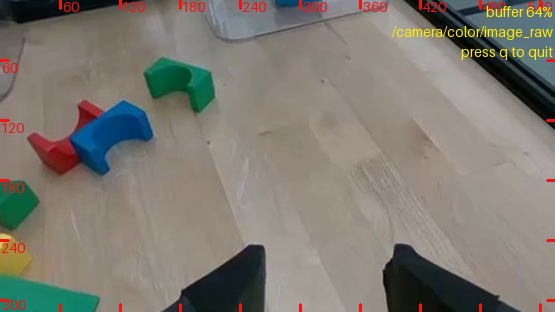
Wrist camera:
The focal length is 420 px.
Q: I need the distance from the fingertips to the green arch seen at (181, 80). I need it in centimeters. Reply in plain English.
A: roughly 35.2 cm
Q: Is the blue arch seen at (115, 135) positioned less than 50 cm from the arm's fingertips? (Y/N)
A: Y
